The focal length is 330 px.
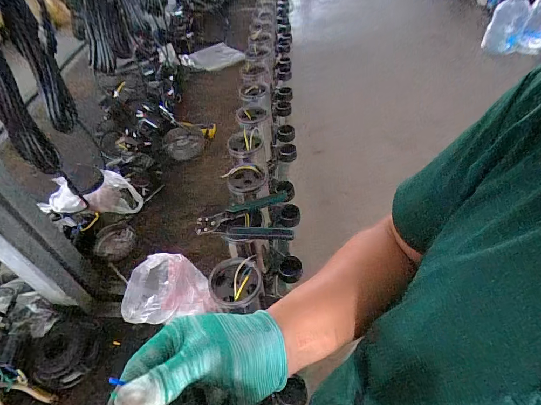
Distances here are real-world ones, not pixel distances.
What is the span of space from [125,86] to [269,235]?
3.047 feet

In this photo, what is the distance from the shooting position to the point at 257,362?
27.5 centimetres

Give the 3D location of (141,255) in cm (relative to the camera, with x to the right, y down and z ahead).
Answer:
(-33.0, 13.5, 85.0)

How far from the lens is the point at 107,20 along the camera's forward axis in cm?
78.3

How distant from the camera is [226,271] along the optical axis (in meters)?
0.582

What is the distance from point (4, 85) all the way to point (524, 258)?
641 millimetres

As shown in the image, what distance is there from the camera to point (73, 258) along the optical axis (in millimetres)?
685

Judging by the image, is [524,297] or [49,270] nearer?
[524,297]

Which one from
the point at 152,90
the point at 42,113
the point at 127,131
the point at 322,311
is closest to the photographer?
the point at 322,311

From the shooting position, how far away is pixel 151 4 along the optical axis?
39.71 inches

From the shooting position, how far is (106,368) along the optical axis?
25.74 inches

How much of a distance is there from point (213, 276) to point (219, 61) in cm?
115.1

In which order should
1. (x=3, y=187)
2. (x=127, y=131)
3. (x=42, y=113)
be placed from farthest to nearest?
(x=127, y=131) → (x=42, y=113) → (x=3, y=187)

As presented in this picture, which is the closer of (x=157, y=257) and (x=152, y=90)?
(x=157, y=257)

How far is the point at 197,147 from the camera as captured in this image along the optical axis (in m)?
1.086

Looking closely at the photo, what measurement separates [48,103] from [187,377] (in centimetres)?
57.6

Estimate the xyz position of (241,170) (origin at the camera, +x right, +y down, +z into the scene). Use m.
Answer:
(-0.064, -0.070, 0.734)

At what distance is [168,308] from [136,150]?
579mm

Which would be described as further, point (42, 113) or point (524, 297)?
point (42, 113)

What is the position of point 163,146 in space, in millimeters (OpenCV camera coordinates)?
(-336, -176, 1044)

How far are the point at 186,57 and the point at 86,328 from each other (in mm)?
1051

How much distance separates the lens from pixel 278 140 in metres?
1.029

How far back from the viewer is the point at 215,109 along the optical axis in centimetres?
142.7
